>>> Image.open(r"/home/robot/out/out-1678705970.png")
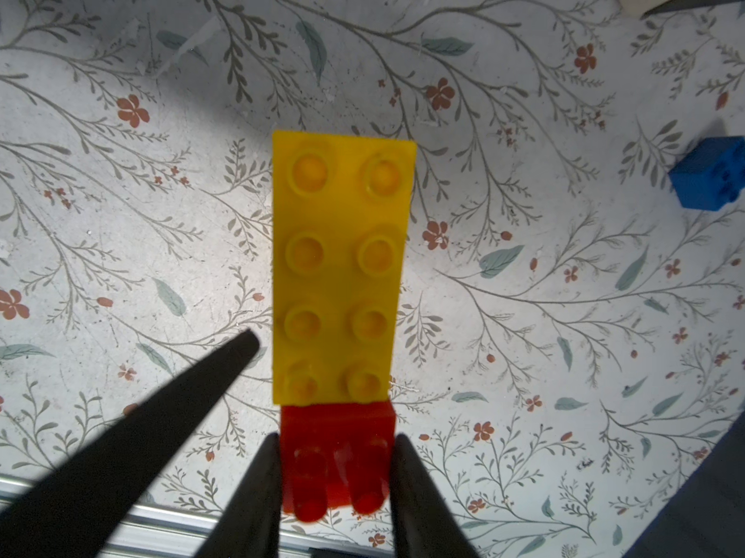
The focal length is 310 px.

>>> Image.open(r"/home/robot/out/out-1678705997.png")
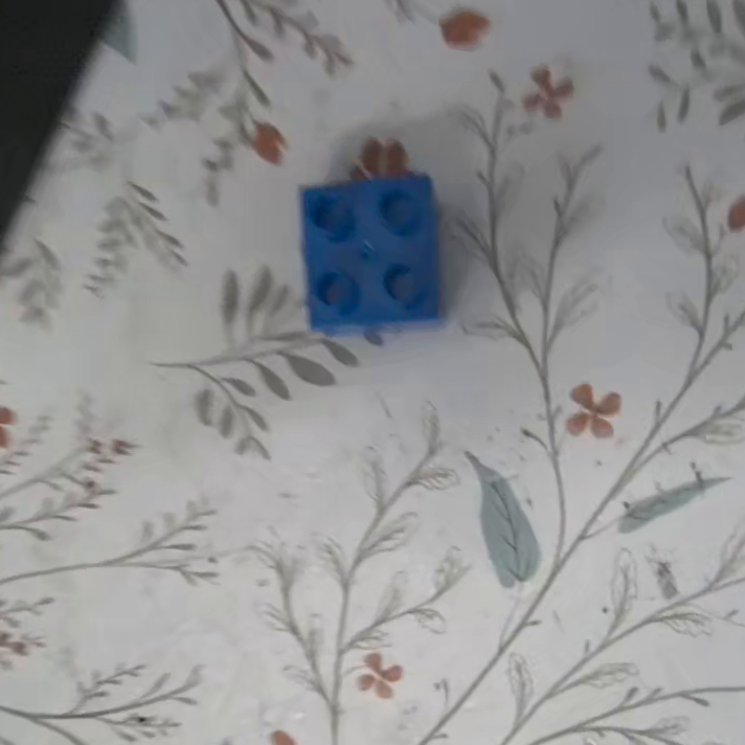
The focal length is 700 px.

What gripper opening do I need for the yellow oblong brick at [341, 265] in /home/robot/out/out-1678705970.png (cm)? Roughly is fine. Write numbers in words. three centimetres
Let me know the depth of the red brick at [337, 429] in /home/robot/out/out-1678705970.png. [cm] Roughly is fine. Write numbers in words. eight centimetres
